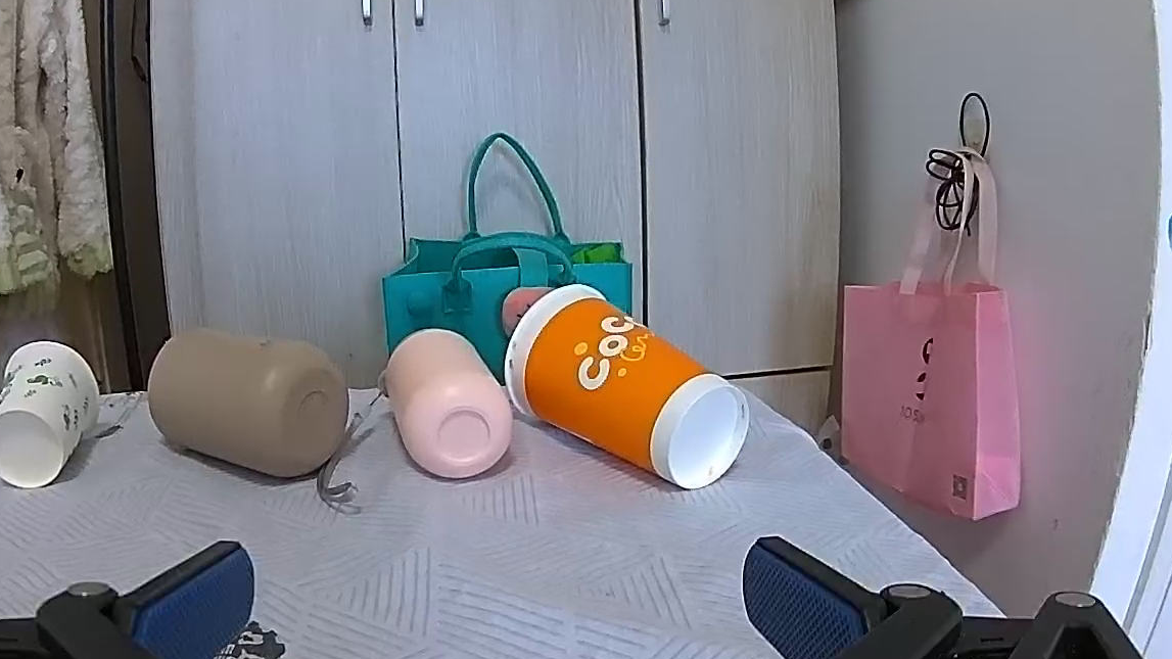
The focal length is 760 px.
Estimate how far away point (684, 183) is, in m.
1.076
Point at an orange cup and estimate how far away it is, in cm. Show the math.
Position in the image: (623, 388)
Endpoints: (599, 448), (654, 334)
Span in the image = √((654 − 599)² + (448 − 334)²) = 127 px
True span ≈ 6.8 cm
Distance = focal length × true span ÷ span in the image = 760 × 6.8 ÷ 127 = 40.7 cm
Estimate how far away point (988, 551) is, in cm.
77.0
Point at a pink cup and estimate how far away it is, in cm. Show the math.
Position in the image: (450, 416)
Endpoints: (395, 420), (501, 387)
Span in the image = √((501 − 395)² + (420 − 387)²) = 111 px
True span ≈ 5.9 cm
Distance = focal length × true span ÷ span in the image = 760 × 5.9 ÷ 111 = 40.4 cm
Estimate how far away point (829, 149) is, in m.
1.099
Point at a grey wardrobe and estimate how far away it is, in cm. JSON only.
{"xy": [499, 26], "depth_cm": 98.2}
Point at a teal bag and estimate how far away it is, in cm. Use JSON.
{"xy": [499, 291], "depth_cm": 87.1}
